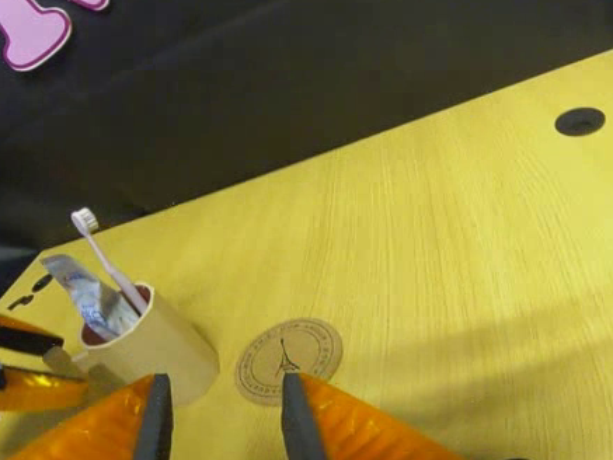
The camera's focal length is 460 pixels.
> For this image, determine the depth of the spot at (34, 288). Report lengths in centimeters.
68.2
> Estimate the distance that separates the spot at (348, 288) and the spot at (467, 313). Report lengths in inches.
4.4
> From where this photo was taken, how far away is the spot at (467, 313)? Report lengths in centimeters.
29.4
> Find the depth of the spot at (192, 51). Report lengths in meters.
0.468
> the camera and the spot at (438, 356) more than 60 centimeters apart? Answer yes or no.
No
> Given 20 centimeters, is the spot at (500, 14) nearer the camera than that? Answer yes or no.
No
